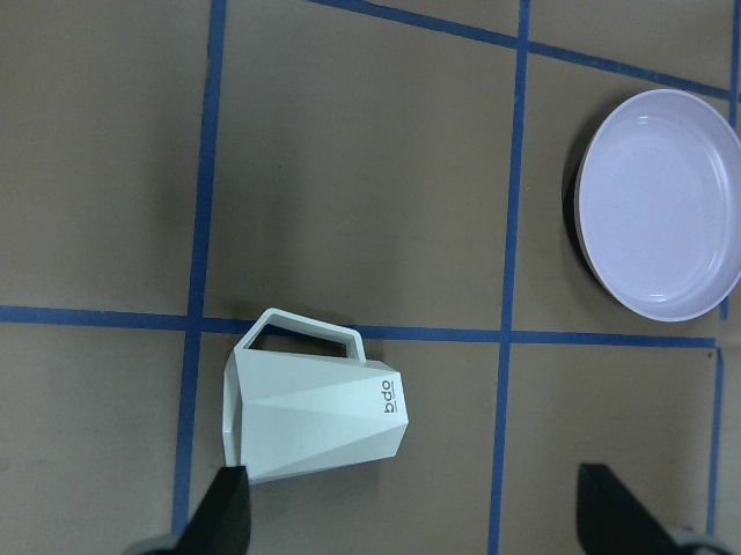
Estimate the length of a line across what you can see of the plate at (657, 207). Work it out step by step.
Real size ≈ 19.6 cm
Opposite edges: (658, 89), (658, 319)
Size in pixels = 319 - 89 = 230 px
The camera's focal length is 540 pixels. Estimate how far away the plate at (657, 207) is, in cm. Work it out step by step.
Distance from the camera = focal length × real size / size in pixels = 540 × 19.6 / 230 = 46.0 cm
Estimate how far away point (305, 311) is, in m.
0.38
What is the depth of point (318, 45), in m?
0.38
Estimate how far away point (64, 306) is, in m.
0.33
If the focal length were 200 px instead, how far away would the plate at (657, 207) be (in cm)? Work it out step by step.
Distance from the camera = focal length × real size / size in pixels = 200 × 19.6 / 230 = 17.0 cm
